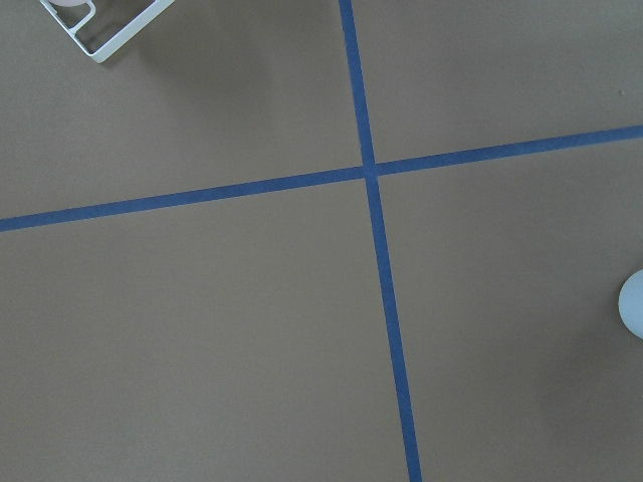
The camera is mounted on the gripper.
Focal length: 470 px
Q: What depth does the camera see pixel (568, 237) at? Round it.
A: Around 37 centimetres.
Q: Work out how far pixel (183, 51) is from pixel (568, 237). Round it.
A: roughly 34 centimetres
Q: camera to pixel (2, 200) distance pls
Round it.
A: It's about 38 centimetres away.
Q: Between pixel (2, 200) and pixel (103, 403), what's the distance? Round it.
A: My estimate is 18 centimetres.
Q: depth from camera for pixel (622, 39)
Round it.
A: Close to 37 centimetres.
Q: How far apart, point to point, are pixel (87, 85) and pixel (622, 39)? Round it.
A: About 43 centimetres, straight-line.
Q: Tell me if pixel (183, 51) is beyond 90 centimetres from the camera. Yes or no?
A: No
